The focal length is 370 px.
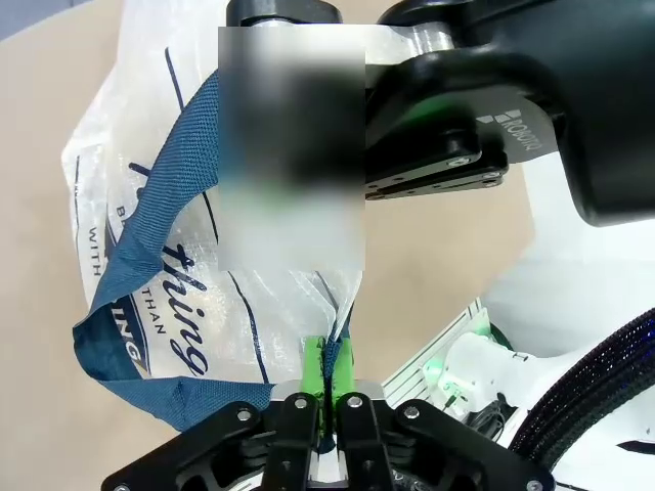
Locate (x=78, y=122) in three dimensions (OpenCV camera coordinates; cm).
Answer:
(-25.7, -14.2, 28.9)

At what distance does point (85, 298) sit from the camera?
0.310 m

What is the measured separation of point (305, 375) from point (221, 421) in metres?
0.036

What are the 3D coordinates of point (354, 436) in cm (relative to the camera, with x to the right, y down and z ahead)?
(0.5, 4.5, 9.0)

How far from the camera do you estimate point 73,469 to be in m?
0.299

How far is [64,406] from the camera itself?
29.9 centimetres

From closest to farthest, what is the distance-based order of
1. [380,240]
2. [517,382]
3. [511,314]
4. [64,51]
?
[64,51] < [380,240] < [517,382] < [511,314]

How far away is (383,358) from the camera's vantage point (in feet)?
1.686

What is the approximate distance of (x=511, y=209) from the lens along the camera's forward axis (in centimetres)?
65.8

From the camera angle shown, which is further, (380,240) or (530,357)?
(530,357)

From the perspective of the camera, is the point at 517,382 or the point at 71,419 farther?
the point at 517,382

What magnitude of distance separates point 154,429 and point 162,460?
345 millimetres

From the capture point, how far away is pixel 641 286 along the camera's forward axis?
66.7 centimetres

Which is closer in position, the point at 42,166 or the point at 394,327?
the point at 42,166

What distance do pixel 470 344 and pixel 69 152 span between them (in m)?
0.775

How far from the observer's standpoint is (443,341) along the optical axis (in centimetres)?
74.7

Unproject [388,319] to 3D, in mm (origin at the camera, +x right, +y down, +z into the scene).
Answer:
(75, 78, 512)

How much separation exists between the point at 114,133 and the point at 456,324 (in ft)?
2.351

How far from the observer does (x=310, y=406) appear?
0.103 metres

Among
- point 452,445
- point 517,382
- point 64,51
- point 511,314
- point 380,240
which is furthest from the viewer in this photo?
point 511,314

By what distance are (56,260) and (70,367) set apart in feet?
0.365

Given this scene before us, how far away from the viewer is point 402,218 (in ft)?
1.669

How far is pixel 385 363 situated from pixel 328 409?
0.411m
